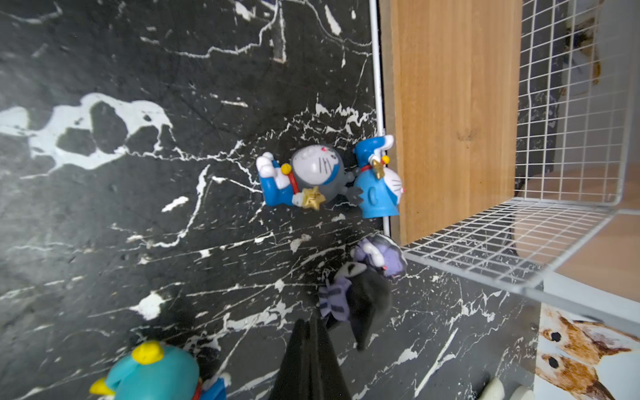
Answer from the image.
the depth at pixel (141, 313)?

roughly 9.8 centimetres

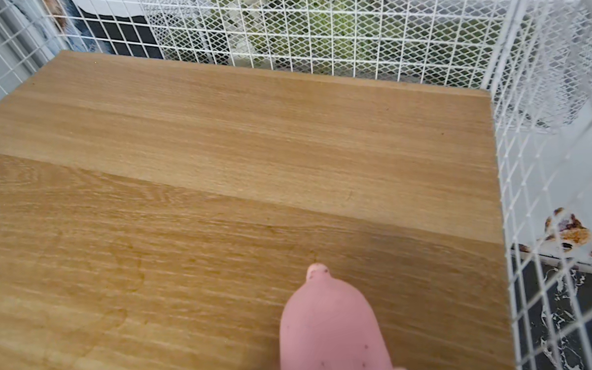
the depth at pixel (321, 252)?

roughly 13.0 centimetres

